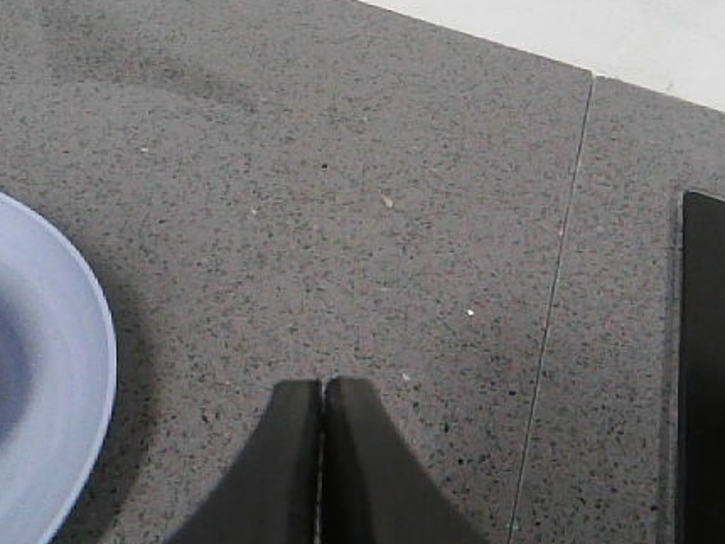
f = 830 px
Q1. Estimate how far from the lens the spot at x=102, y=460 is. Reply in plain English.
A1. Depth: 0.301m.

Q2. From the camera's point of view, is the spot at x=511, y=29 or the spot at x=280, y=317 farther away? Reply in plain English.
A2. The spot at x=511, y=29 lies farther out.

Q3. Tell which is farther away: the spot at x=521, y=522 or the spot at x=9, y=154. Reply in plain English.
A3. The spot at x=9, y=154 lies farther out.

